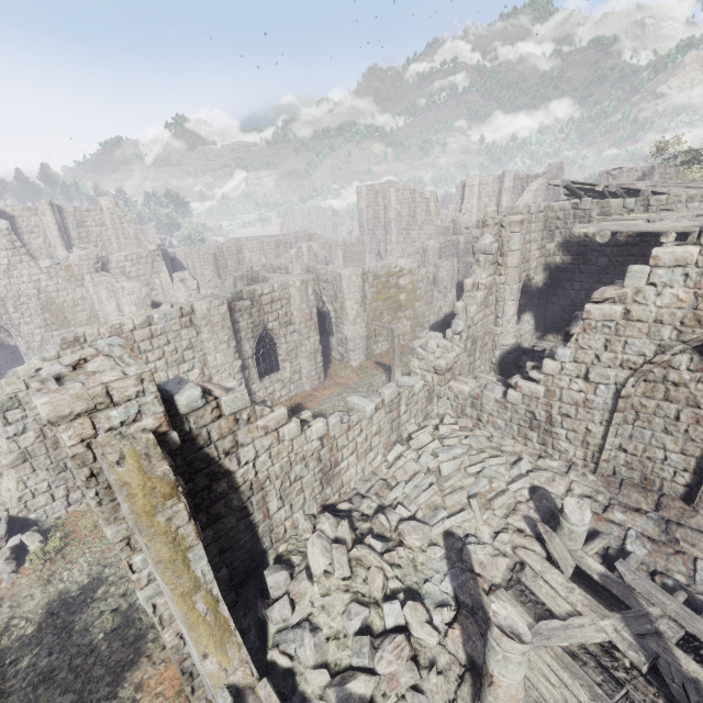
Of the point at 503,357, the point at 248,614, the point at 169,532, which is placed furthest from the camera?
the point at 503,357

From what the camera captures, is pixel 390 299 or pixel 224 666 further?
pixel 390 299

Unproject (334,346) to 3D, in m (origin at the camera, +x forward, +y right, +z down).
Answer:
(24.19, -1.17, -0.34)

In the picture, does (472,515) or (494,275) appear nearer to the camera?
(472,515)

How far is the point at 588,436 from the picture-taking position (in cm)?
963

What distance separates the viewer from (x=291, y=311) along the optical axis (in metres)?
18.6

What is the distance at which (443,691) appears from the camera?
5797 mm

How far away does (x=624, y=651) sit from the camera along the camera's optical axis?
588 cm

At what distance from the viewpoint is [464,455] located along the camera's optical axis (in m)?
10.0

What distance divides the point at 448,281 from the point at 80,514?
2534 centimetres

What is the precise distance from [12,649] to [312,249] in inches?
1429

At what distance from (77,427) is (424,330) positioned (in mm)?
23715

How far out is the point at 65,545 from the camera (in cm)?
1159

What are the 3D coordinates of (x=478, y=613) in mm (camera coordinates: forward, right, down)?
(6844, 2470, 5101)

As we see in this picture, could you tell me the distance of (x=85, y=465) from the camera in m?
4.96

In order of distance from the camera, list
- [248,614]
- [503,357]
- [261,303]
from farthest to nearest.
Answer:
[261,303]
[503,357]
[248,614]

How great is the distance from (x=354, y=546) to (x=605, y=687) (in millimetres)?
4618

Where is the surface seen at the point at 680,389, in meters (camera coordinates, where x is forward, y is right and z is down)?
(8.12, 7.60, 0.88)

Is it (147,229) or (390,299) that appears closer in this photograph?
(390,299)

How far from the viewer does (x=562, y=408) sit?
32.4 feet

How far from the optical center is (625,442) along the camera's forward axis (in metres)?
9.23

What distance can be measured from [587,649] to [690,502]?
507 cm

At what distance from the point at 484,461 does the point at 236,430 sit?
6.78 metres
